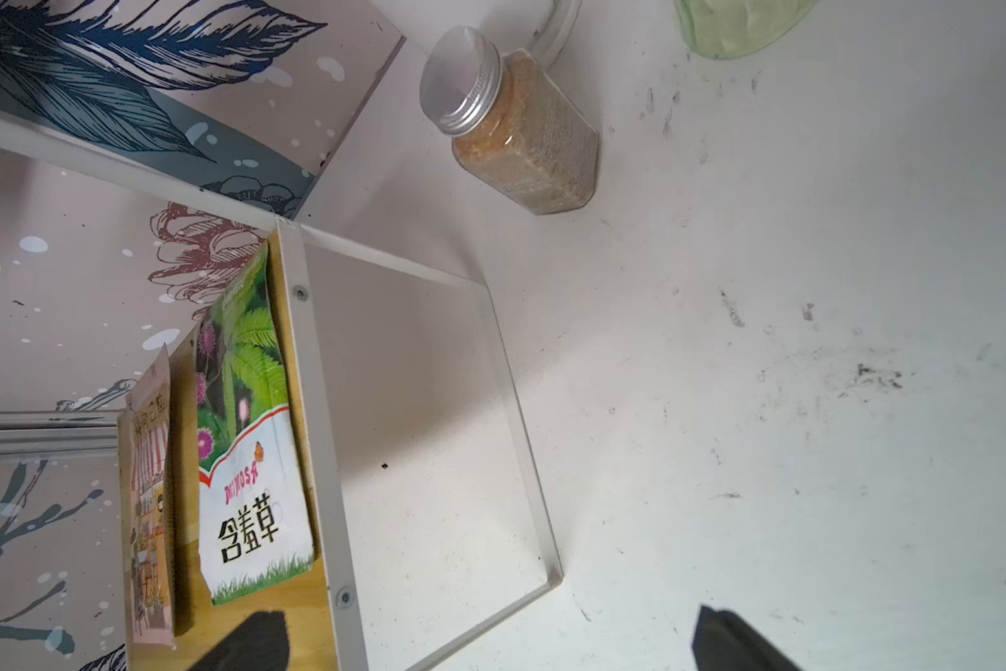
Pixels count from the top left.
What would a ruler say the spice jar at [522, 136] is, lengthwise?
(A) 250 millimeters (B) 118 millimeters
B
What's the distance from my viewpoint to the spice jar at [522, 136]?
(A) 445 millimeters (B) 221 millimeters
B
